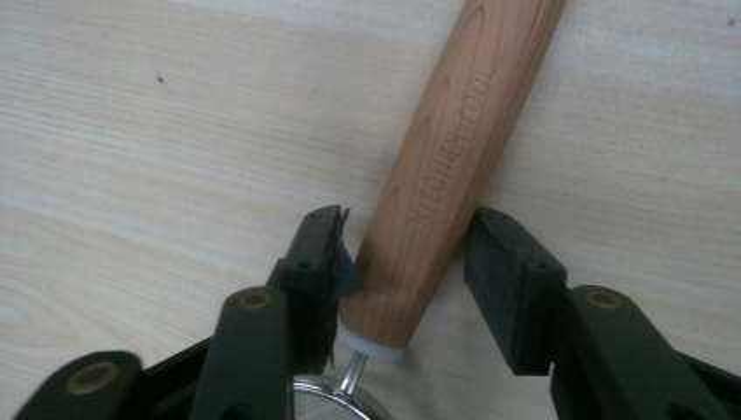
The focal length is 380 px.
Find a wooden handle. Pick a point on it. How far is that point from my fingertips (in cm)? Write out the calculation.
Where the fingertips would meet: pixel (399, 231), depth ≈ 11.2 cm
Wooden handle: pixel (479, 84), depth ≈ 9.3 cm
Ahead = object depth - fingertip depth = 9.3 - 11.2 = -1.9 cm
Right of the fingertips ≈ 1.8 cm
Down from the fingertips ≈ -3.7 cm
Straight-line distance = sqrt(ahead^2 + right^2 + down^2) = sqrt((-1.9)^2 + 1.8^2 + (-3.7)^2) = 4.5 cm
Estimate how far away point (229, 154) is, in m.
0.125
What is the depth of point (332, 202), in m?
0.123
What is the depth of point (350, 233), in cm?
12.4
